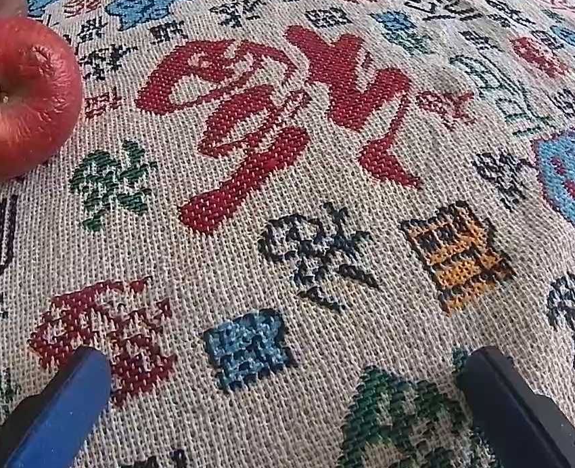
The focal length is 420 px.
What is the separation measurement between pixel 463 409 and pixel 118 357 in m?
0.099

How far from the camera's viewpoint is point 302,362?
111 millimetres

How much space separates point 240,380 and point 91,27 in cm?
22.9

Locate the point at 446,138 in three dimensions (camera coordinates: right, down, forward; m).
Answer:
(0.064, -0.038, 0.157)

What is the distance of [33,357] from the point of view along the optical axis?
10.8cm

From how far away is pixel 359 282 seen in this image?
0.406 ft

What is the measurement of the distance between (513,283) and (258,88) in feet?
0.424

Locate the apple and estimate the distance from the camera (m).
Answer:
(3, 99), 0.118 m

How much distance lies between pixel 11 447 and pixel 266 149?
128 mm

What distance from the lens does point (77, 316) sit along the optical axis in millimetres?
117

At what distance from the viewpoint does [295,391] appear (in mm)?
106

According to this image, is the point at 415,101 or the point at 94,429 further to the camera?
the point at 415,101

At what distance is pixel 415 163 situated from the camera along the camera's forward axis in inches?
5.90

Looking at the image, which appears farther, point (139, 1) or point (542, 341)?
point (139, 1)

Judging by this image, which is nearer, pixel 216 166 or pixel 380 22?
pixel 216 166

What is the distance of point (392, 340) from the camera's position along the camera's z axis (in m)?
0.114

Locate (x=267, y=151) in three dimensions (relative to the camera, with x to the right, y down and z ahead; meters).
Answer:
(-0.007, -0.031, 0.154)

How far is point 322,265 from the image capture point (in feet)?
0.417
